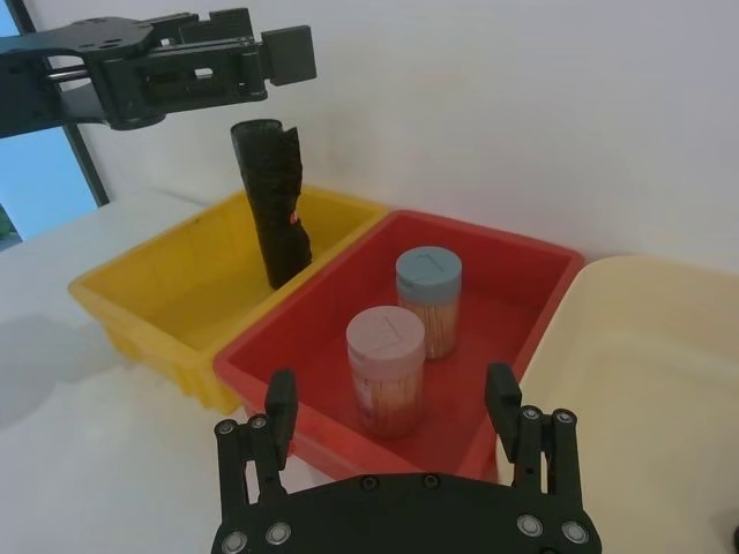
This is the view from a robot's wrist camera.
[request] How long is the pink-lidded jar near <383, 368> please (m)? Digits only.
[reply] 0.092
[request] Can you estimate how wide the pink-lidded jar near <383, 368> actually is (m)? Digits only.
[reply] 0.047
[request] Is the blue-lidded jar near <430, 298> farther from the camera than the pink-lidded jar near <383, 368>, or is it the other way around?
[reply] blue-lidded jar
